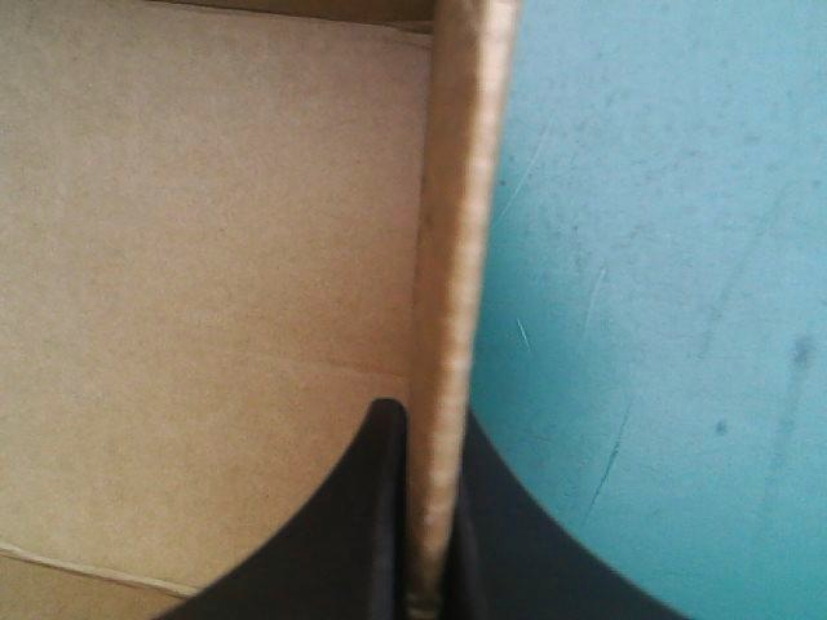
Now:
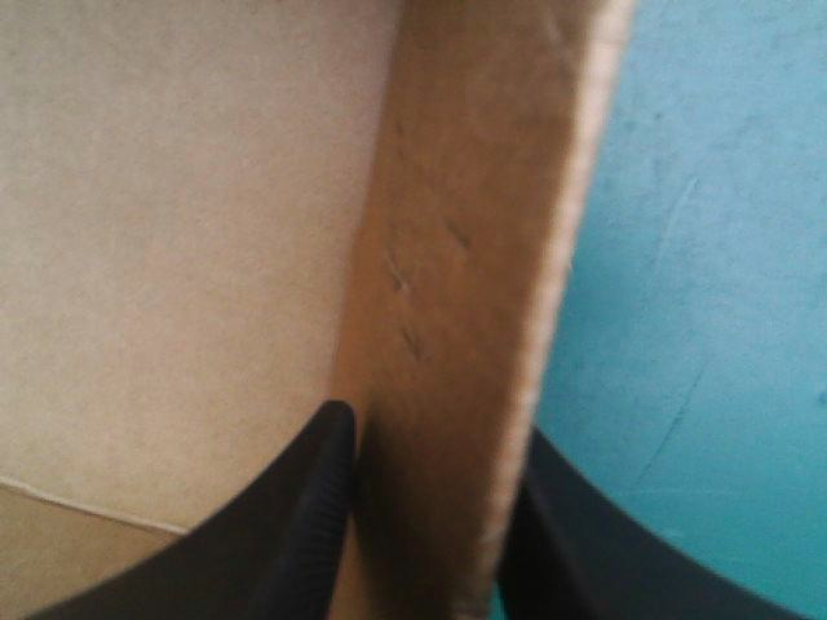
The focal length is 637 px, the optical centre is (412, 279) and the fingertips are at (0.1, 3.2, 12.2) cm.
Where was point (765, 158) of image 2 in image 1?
[651, 252]
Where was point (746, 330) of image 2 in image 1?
[655, 377]
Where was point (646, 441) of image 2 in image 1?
[594, 471]
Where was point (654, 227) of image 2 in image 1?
[581, 305]
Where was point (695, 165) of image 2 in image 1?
[604, 260]
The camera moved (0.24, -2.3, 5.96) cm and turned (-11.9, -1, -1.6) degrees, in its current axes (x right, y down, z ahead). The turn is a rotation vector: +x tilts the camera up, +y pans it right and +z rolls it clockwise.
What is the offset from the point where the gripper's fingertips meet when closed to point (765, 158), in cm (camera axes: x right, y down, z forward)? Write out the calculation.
Match in image 1: (651, 252)
Lens distortion: small
Corrected for the turn = (651, 252) rotated by (11.9, 1, 1.6) degrees = (674, 123)
Shift in x = 674 - 765 = -91 px
Pixels from centre = 674 - 412 = 262 px
Depth = (focal length * move right - pixels from centre * move ahead) / shift = (637 * 0.24 - 262 * 5.96) / (-91) = (152.88 - 1561.52) / (-91) = -1408.64 / (-91) = 15.5 cm
Right of the camera = (x - centre x) * depth / focal length = (765 - 412) * 15.5 / 637 = 8.6 cm
Down from the camera = (y - centre y) * depth / focal length = (158 - 279) * 15.5 / 637 = -2.9 cm
Offset = (right, down, depth) - fingertips = (8.6, -2.9, 15.5) - (0.1, 3.2, 12.2) = (8.5, -6.1, 3.3) cm
Between the fingers? no
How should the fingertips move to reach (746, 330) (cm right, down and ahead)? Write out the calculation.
Match in image 1: (655, 377)
Lens distortion: small
Corrected for the turn = (655, 377) rotated by (11.9, 1, 1.6) degrees = (664, 251)
Shift in x = 664 - 746 = -82 px
Pixels from centre = 664 - 412 = 252 px
Depth = (focal length * move right - pixels from centre * move ahead) / shift = (637 * 0.24 - 252 * 5.96) / (-82) = (152.88 - 1501.92) / (-82) = -1349.04 / (-82) = 16.5 cm
Right of the camera = (x - centre x) * depth / focal length = (746 - 412) * 16.5 / 637 = 8.7 cm
Down from the camera = (y - centre y) * depth / focal length = (330 - 279) * 16.5 / 637 = 1.3 cm
Offset = (right, down, depth) - fingertips = (8.7, 1.3, 16.5) - (0.1, 3.2, 12.2) = (8.6, -1.9, 4.3) cm
Between the fingers? no
